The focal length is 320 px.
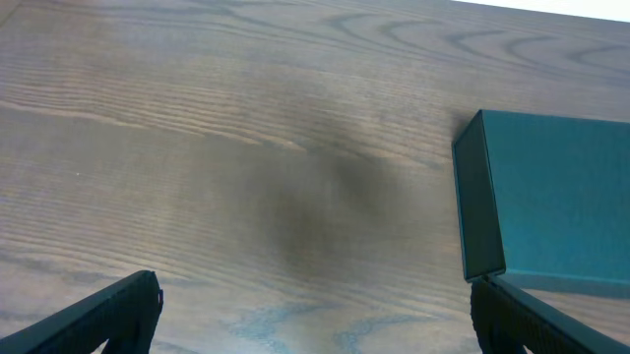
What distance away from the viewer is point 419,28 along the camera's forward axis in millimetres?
526

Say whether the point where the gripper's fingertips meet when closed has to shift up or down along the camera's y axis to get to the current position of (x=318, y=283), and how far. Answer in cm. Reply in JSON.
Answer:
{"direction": "down", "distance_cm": 8.3}

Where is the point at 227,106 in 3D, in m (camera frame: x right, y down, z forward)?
(-0.126, -0.099, 0.448)

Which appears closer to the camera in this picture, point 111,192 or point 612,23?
point 111,192

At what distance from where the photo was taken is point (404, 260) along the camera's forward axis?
36.4 centimetres

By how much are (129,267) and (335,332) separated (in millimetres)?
235

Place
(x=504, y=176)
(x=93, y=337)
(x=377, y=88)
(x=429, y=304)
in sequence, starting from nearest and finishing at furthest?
(x=93, y=337) < (x=504, y=176) < (x=429, y=304) < (x=377, y=88)

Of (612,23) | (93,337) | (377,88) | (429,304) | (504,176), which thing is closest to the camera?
(93,337)

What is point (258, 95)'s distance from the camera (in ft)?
1.50

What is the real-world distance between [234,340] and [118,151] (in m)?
0.28

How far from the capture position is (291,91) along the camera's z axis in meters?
0.46

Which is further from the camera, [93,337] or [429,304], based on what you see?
[429,304]

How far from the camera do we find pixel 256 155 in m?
0.42

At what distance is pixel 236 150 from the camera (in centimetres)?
41.8

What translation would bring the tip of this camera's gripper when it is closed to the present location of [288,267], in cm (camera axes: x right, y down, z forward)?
(-3.1, 6.7, 26.1)

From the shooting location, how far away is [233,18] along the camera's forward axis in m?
0.53

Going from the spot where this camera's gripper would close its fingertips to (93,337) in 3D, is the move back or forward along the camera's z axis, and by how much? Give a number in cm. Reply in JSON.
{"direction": "back", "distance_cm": 2.7}

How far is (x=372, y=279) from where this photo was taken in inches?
13.94

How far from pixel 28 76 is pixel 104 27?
13.2cm

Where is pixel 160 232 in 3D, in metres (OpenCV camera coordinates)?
(-0.182, 0.064, 0.369)

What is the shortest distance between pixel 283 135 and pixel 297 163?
48 mm

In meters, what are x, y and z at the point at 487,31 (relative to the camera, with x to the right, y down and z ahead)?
(0.283, -0.242, 0.527)

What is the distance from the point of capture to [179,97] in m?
0.45

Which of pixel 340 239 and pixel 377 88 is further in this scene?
pixel 377 88

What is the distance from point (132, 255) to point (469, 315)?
14.82 inches

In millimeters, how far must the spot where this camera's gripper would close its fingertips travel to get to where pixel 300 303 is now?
267

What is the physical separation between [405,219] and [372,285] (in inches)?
3.47
